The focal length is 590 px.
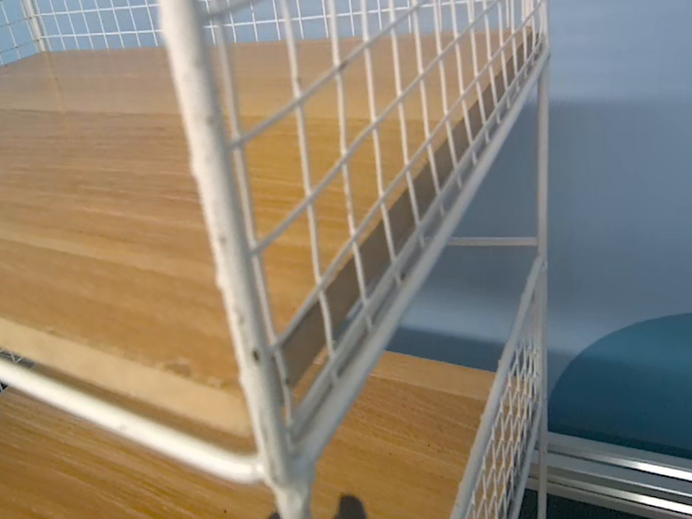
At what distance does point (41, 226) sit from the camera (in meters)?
0.143

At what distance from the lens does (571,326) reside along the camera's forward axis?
46.3 cm

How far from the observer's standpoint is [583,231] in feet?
1.378

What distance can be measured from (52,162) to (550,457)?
1.349 feet

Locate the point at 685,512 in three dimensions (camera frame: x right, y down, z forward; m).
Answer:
(0.224, 0.155, 0.437)

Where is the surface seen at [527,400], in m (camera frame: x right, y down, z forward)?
(0.076, 0.054, 0.269)

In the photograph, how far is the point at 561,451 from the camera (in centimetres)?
46.9

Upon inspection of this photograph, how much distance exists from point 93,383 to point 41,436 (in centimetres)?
25.5

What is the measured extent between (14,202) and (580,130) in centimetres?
33.6

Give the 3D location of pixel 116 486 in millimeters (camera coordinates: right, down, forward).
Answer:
(-109, 98, 283)

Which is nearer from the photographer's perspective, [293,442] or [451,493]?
[293,442]

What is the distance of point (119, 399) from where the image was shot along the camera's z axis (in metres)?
0.102

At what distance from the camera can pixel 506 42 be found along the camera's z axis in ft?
0.606

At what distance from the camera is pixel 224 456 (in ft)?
0.276

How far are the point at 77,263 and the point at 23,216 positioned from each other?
3.7cm

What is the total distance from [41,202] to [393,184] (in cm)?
10.1

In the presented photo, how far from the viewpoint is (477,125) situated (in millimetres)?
152

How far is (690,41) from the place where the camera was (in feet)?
1.115

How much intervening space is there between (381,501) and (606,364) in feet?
0.913
